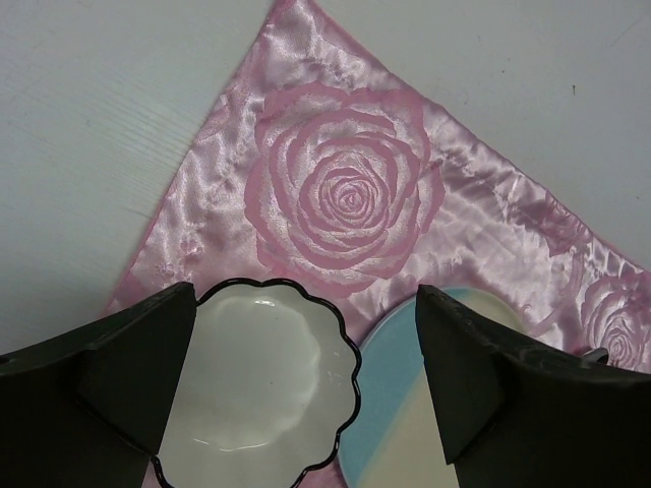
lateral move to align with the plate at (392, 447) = Right: 0.065 m
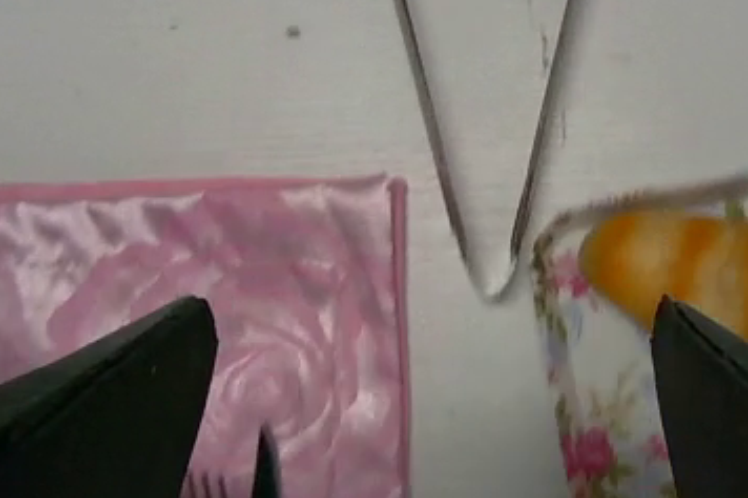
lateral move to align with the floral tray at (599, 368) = Right: 0.060 m
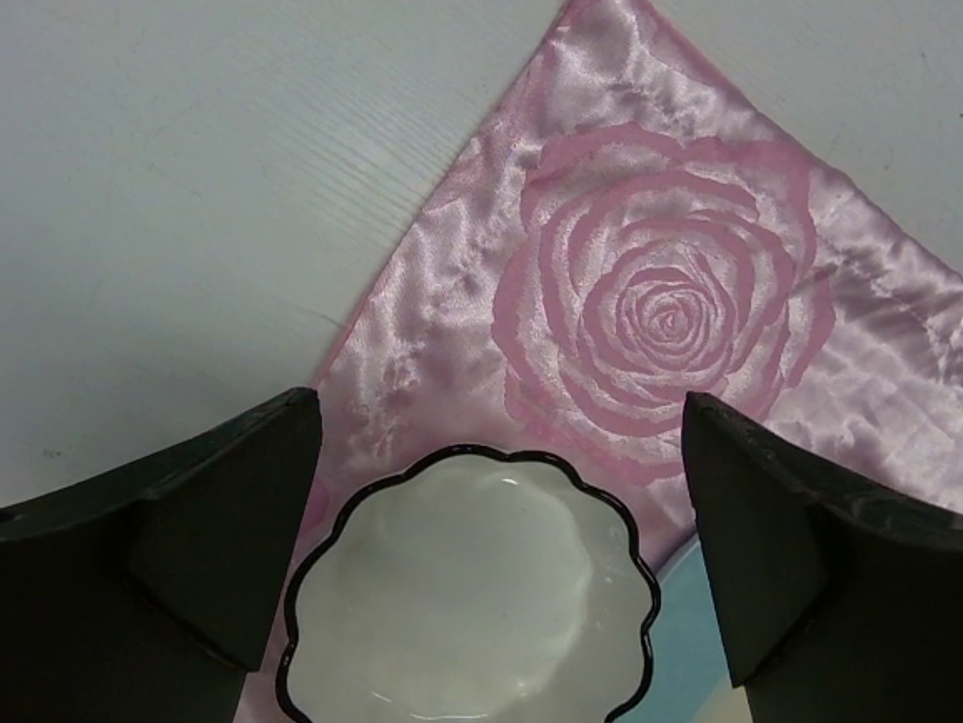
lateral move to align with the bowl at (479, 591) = Left: 0.012 m
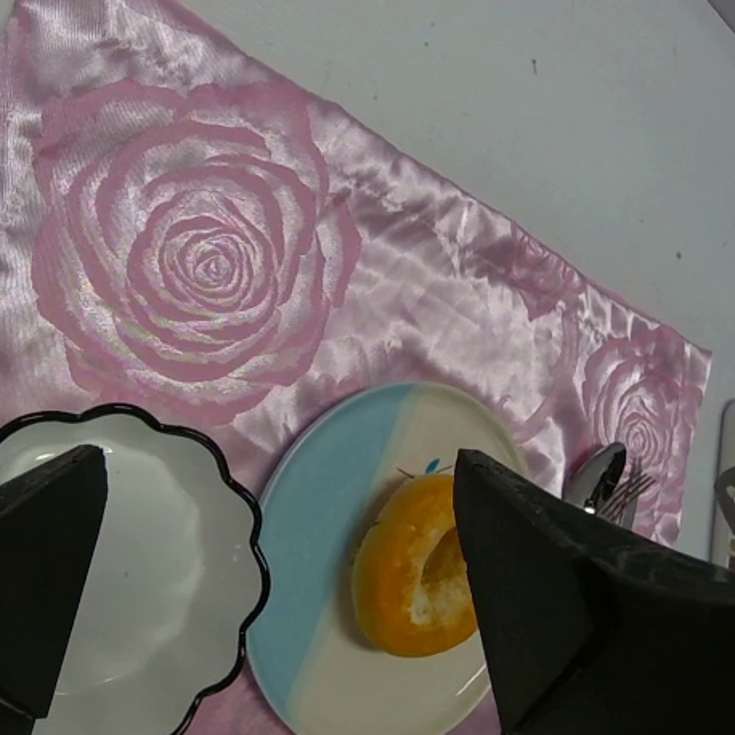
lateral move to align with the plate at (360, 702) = Right: 0.039 m
